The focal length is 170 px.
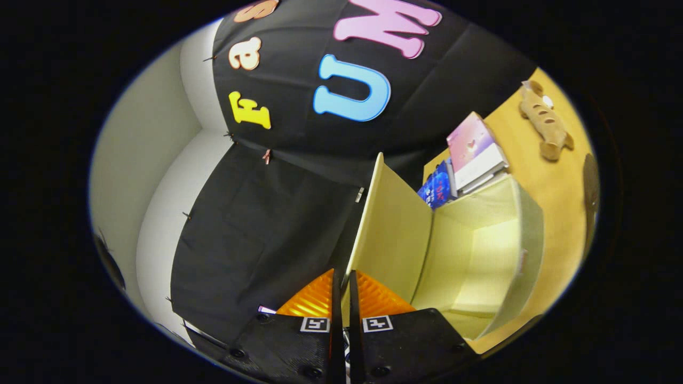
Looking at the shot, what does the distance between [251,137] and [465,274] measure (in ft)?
4.665

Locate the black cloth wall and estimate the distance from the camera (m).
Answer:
(266, 223), 1.003 m

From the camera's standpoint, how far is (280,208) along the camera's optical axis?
3.456 ft

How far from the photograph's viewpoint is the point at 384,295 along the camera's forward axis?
93 millimetres

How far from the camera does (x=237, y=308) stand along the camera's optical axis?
73.9 cm

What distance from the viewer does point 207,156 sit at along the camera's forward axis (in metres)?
1.136

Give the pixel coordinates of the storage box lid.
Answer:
[392, 234]

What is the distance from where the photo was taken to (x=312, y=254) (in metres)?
0.976

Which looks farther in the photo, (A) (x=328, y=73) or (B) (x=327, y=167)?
(B) (x=327, y=167)

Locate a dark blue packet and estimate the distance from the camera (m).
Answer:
[438,186], 0.548 m

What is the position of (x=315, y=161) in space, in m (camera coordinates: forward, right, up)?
(1.088, -0.200, 0.276)

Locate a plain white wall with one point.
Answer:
(144, 159)

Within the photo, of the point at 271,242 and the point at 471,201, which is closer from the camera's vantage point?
the point at 471,201

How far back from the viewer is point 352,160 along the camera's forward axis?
1.009m

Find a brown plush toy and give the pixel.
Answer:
[546, 122]

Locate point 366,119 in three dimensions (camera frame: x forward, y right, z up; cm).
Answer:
(69.5, 8.8, 39.9)

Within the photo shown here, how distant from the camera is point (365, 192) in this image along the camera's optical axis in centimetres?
115.3

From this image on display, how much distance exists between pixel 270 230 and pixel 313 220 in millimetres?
284

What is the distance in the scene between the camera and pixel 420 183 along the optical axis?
3.305ft

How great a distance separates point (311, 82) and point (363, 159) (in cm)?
55.9

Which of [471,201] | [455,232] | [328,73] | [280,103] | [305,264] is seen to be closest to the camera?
[471,201]

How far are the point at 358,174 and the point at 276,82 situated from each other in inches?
30.41

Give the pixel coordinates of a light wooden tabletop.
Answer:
(560,181)
